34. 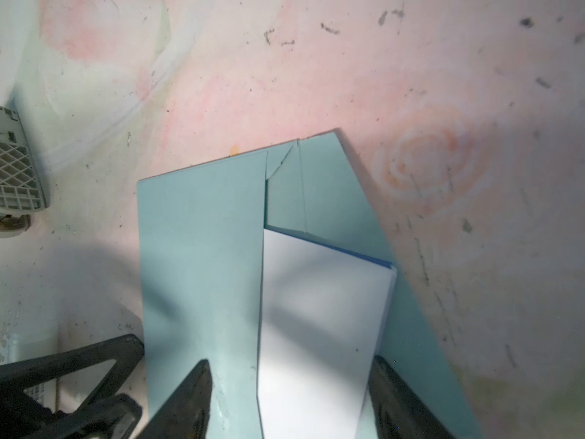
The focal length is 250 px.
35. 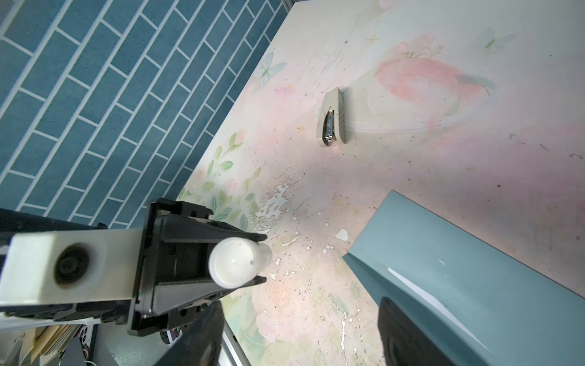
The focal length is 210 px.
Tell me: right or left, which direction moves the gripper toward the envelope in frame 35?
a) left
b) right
b
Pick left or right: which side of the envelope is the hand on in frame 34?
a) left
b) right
b
